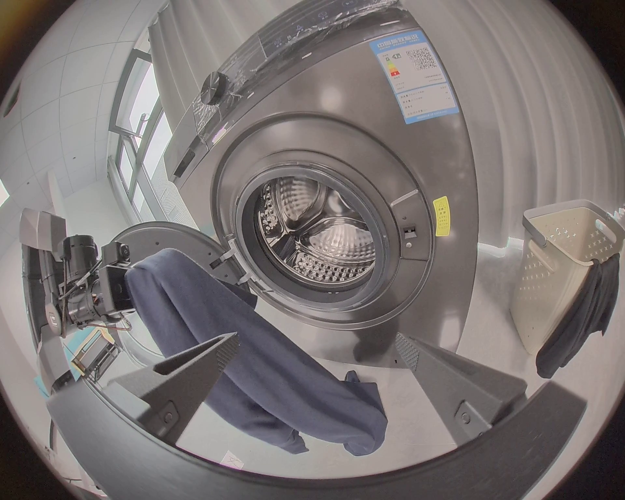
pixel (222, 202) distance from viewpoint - 0.339 metres
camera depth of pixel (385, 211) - 0.224 metres
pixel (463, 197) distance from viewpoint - 0.160 metres
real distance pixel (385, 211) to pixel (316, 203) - 0.376 metres
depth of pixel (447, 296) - 0.238 metres
